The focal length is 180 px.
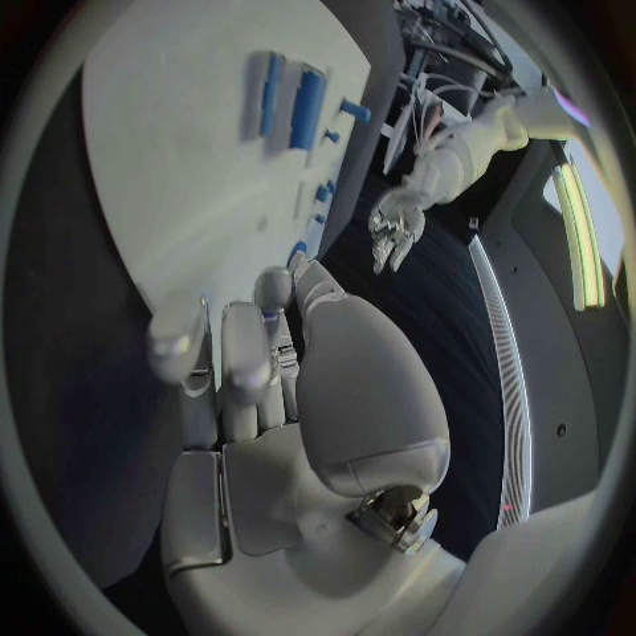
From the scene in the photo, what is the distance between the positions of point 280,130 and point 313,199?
0.542ft

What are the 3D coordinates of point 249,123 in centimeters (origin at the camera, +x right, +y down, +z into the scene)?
(-4.9, -12.1, 10.3)

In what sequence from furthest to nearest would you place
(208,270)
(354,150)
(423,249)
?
(423,249) → (354,150) → (208,270)

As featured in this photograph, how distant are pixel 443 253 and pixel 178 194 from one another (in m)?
2.25

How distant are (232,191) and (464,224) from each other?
308.3 centimetres

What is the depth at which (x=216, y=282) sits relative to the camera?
162mm

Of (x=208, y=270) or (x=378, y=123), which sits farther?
(x=378, y=123)

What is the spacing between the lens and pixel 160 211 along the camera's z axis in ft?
0.26

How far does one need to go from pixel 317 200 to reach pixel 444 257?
1.97 metres

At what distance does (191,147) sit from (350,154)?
377 millimetres

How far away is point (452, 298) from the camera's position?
134.6 centimetres

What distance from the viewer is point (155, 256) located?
0.293ft

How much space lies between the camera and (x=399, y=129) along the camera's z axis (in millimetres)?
1002

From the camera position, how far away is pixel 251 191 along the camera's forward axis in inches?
5.81

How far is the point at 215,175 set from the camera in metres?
0.10

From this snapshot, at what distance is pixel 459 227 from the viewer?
1.98 m

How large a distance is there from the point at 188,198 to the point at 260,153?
0.07 m

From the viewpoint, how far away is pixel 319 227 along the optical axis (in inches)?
15.55

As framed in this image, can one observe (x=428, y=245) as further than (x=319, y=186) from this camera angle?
Yes

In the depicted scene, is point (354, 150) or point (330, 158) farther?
point (354, 150)

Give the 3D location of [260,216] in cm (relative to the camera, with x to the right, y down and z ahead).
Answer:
(-5.8, -8.9, 18.0)

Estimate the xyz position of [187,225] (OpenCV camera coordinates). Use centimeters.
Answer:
(-9.1, -5.3, 10.4)

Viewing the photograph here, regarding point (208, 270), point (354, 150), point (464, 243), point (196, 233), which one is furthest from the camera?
point (464, 243)
